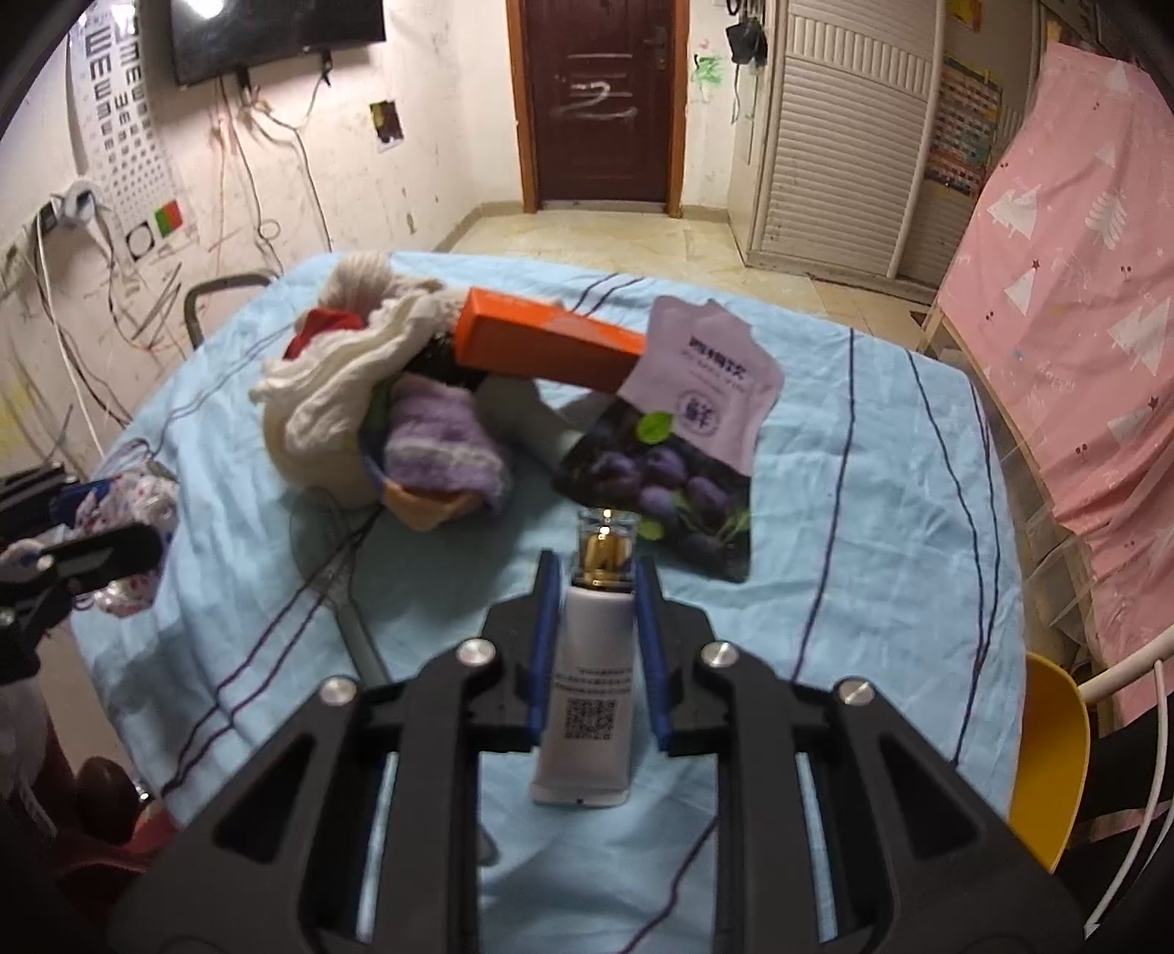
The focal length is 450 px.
**How much is the width of the orange box, in centimetres? Reply in plain English.**
I'd put it at 3.1 cm.

**What's the depth of the purple fruit pouch in this frame, in centimetres? Reply in plain English.**
Roughly 17.5 cm from the viewpoint.

**How far is the purple fruit pouch @ (670, 448) to the orange box @ (503, 332), in centimetres? Reply in plain English.**
Close to 7.8 cm.

**Give me the range from the camera to the blue sheet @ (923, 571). Report lengths in centimetres. Reply in plain English.**
Estimated at 14.6 cm.

